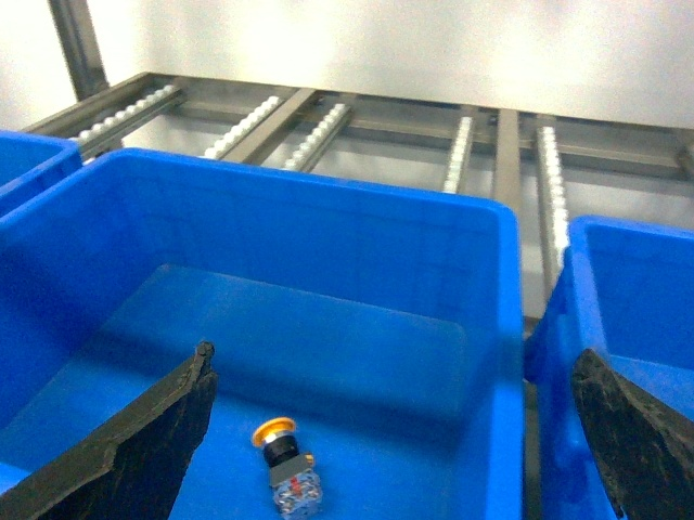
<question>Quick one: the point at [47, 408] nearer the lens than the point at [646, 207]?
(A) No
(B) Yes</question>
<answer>B</answer>
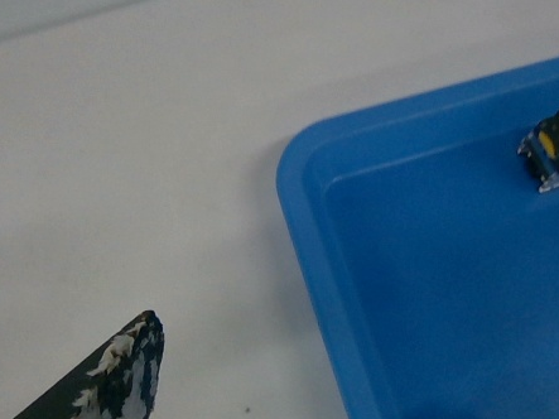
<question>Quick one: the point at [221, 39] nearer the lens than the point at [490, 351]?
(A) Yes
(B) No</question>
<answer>B</answer>
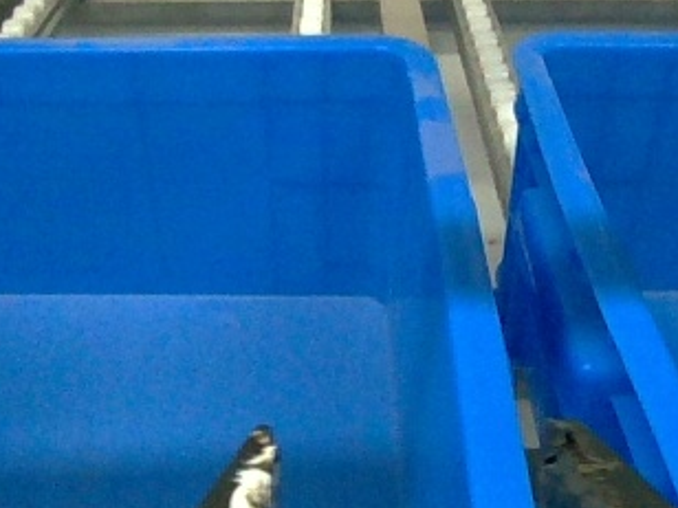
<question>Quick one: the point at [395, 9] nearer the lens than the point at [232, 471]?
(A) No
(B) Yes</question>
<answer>A</answer>
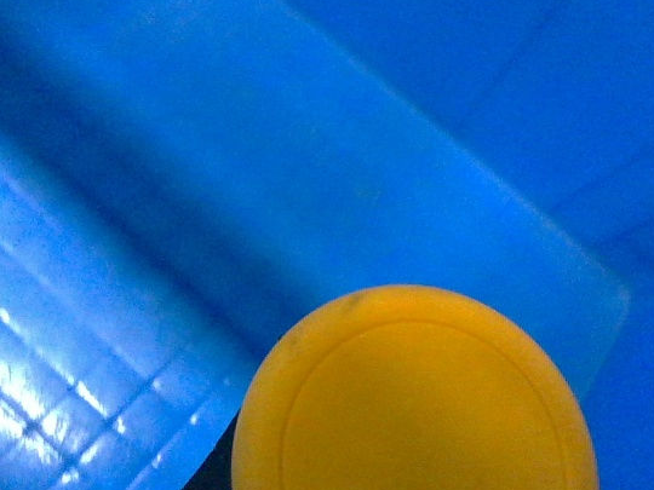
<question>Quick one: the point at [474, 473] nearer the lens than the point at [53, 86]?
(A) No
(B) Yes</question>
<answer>B</answer>
